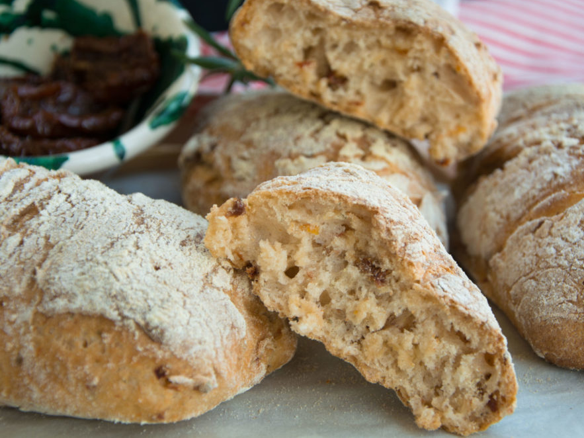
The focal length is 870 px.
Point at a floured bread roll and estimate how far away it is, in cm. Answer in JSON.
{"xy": [294, 149], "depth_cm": 36.6}
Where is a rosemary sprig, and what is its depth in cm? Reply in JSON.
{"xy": [219, 61], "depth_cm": 42.4}
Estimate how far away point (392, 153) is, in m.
0.38
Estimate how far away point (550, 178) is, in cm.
35.9
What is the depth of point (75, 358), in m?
0.29
